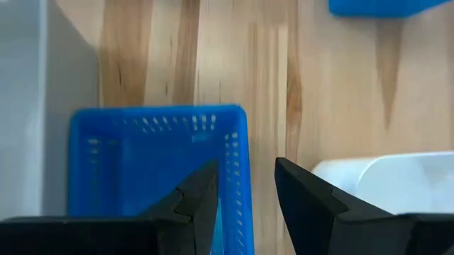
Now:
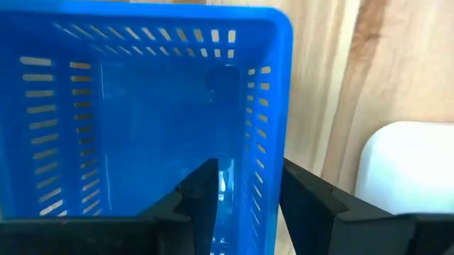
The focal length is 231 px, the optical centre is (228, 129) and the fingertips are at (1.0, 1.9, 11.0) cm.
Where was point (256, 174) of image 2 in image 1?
[238, 200]
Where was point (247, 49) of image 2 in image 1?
[222, 124]
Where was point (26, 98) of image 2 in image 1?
[87, 162]
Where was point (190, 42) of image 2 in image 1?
[188, 122]
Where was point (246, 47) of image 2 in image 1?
[221, 123]
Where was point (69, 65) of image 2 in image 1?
[108, 142]
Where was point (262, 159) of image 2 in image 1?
[240, 187]
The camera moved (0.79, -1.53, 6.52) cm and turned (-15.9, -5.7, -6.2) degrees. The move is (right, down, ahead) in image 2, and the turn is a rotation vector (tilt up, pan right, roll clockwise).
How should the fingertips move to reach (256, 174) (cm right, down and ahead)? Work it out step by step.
Same point in image 1: (238, 200)
Lens distortion: small
Corrected for the turn = (238, 200) rotated by (15.9, 5.7, 6.2) degrees = (256, 136)
Disparity in y = 136 - 174 = -38 px
Pixels from centre = 136 - 129 = 7 px
Depth = (focal length × move down - pixels from centre × move ahead) / disparity = (231 × (-1.53) - 7 × 6.52) / (-38) = (-353.43 - 45.64) / (-38) = -399.07 / (-38) = 10.5 cm
Right of the camera = (x - centre x) × depth / focal length = (256 - 228) × 10.5 / 231 = 1.3 cm
Down from the camera = (y - centre y) × depth / focal length = (174 - 129) × 10.5 / 231 = 2.0 cm
From the fingertips = (right, down, depth) - fingertips = (1.3, 2.0, 10.5) - (1.0, 1.9, 11.0) = (0.3, 0.1, -0.5) cm
Is that point where the fingertips would close? yes
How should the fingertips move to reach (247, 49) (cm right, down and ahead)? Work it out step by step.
Same point in image 1: (222, 124)
Lens distortion: small
Corrected for the turn = (222, 124) rotated by (15.9, 5.7, 6.2) degrees = (250, 58)
Disparity in y = 58 - 49 = 9 px, too small to triangulate
Estimated depth ≈ 10.6 cm
Right of the camera = (x - centre x) × depth / focal length = (247 - 228) × 10.6 / 231 = 0.9 cm
Down from the camera = (y - centre y) × depth / focal length = (49 - 129) × 10.6 / 231 = -3.7 cm
From the fingertips = (right, down, depth) - fingertips = (0.9, -3.7, 10.6) - (1.0, 1.9, 11.0) = (-0.1, -5.6, -0.4) cm
Is that point where the fingertips would close? no
